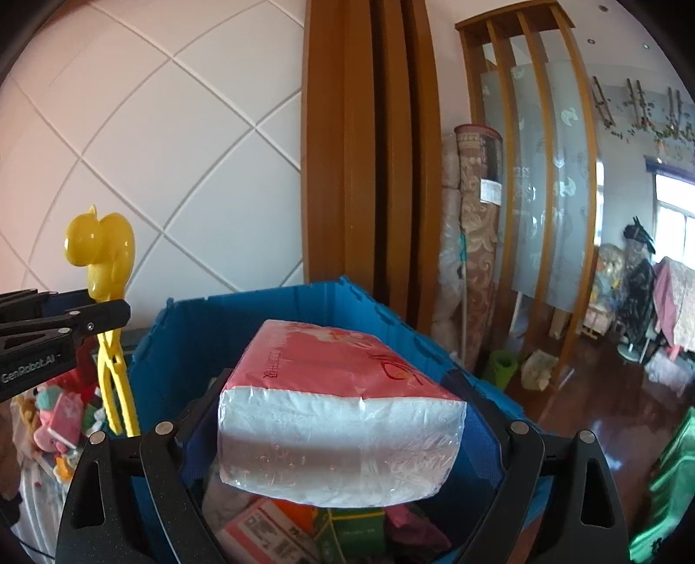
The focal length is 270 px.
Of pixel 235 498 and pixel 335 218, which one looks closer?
pixel 235 498

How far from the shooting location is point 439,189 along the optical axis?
82.9 cm

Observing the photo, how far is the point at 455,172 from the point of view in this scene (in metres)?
0.894

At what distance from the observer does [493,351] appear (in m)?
1.227

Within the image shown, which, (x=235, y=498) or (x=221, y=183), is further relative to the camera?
(x=221, y=183)

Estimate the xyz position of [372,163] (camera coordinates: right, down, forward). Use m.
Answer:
(0.084, -0.382, 0.703)

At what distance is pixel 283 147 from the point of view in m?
0.709

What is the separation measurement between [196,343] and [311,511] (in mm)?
433

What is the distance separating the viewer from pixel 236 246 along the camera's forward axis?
747mm

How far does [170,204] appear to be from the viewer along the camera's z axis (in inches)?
24.26

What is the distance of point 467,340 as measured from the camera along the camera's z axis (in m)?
1.066

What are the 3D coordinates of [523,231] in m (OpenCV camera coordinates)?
(0.830, -0.295, 1.001)

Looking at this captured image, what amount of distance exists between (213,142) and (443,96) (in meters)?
0.962

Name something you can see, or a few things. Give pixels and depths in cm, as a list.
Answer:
- tissue pack (343, 416): 8.1 cm
- crate (243, 329): 55.0 cm

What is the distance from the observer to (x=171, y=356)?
15.11 inches

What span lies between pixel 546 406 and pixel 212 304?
4.529ft

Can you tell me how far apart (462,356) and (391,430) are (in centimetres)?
112.7

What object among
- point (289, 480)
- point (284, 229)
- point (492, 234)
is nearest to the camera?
point (289, 480)
